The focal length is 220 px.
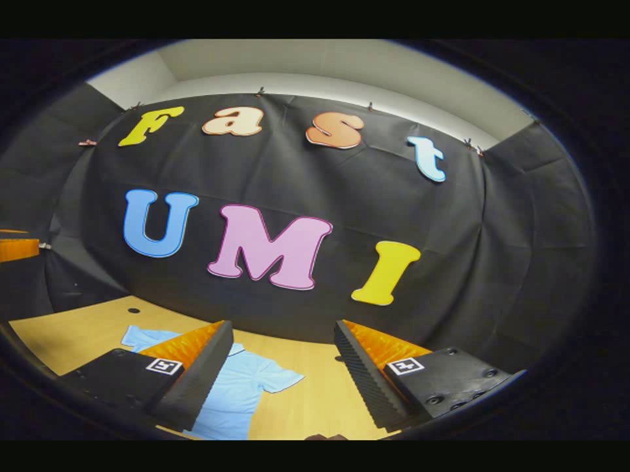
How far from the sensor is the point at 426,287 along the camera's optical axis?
75.4 cm

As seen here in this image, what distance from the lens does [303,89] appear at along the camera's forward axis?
2.569 ft

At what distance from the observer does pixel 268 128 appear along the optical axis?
66.9cm

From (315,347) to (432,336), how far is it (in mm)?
572

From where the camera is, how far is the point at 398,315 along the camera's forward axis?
2.485 ft

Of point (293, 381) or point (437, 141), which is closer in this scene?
point (293, 381)

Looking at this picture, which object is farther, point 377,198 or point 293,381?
point 377,198

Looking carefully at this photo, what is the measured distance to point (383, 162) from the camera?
71.2 cm

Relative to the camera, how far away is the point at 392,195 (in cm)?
71.8

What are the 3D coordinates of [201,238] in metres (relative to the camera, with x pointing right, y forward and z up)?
(-0.395, 0.652, -0.007)

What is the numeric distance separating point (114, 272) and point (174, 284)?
301 millimetres

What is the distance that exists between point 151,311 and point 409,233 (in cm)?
112.8

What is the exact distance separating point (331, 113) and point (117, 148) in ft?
3.020

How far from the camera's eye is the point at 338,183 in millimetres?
696

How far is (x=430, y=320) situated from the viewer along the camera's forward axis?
778mm

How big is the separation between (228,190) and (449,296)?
1.035 m

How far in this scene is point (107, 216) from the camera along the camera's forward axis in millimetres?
517

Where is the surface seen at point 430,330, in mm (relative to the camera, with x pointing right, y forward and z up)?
(562, 784, -486)

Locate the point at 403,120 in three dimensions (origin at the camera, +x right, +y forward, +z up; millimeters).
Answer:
(398, 717, 555)

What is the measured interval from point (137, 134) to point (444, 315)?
1666 millimetres
